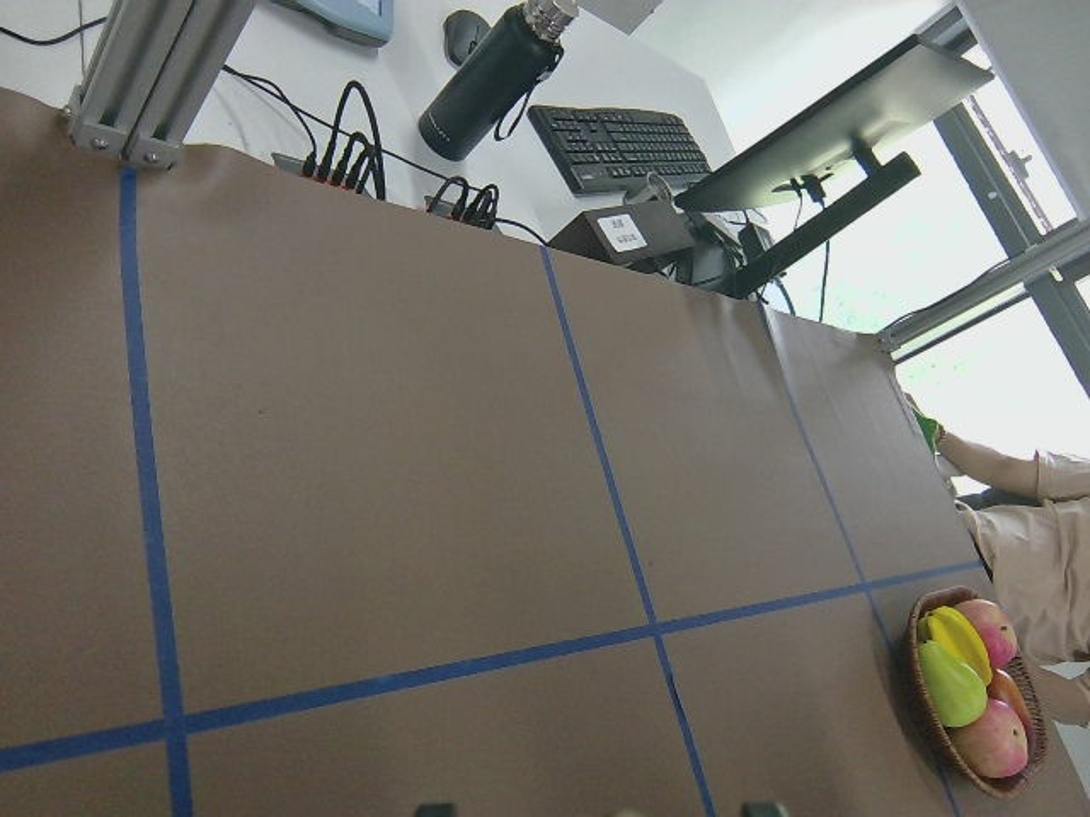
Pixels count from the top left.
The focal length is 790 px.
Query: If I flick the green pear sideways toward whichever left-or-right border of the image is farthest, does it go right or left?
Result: Left.
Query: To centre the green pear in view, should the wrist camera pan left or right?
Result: Right.
